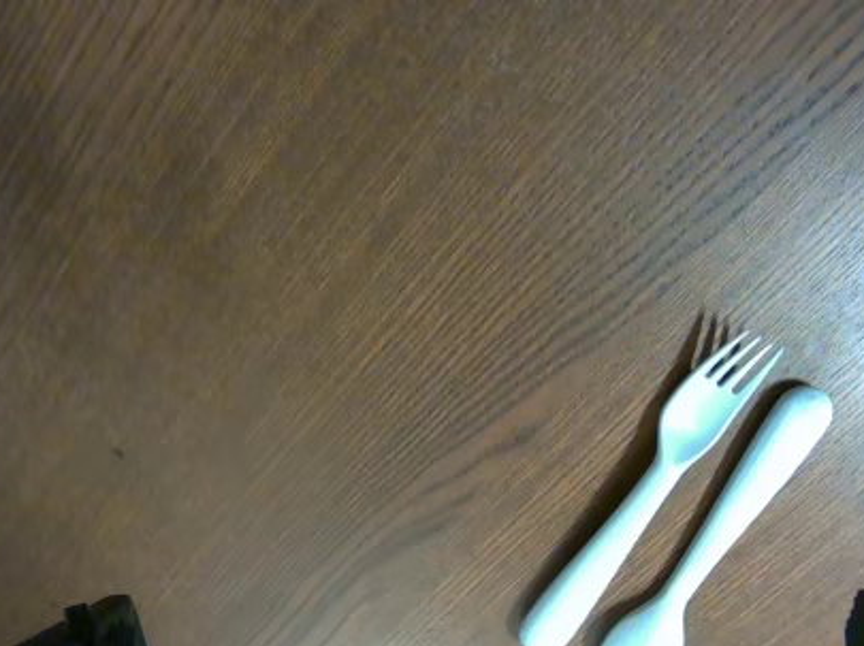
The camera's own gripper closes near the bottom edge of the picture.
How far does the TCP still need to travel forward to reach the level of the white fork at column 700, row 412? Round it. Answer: 6 in forward.
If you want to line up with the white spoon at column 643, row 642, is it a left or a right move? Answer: Hmm, right.
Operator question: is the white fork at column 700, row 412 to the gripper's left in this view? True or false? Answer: False.
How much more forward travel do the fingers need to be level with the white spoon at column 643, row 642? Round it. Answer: About 6 in.
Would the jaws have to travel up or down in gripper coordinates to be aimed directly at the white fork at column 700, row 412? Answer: It's down in the gripper's frame.
